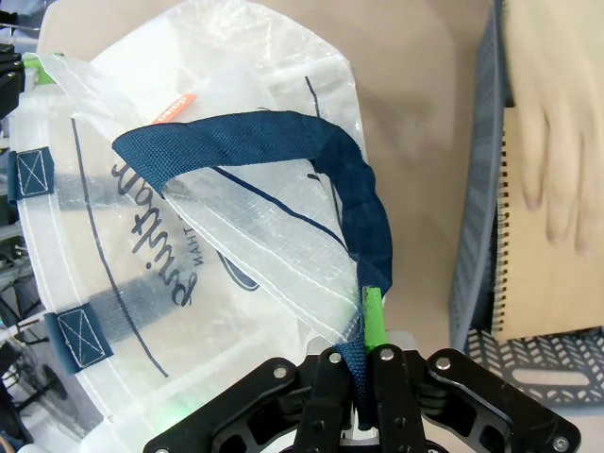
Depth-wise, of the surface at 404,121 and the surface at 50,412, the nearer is the surface at 404,121.
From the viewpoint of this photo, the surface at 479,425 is 3.1 inches away.
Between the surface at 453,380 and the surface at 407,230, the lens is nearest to the surface at 453,380.
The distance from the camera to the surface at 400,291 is 13.1 inches.
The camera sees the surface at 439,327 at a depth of 13.0 inches.
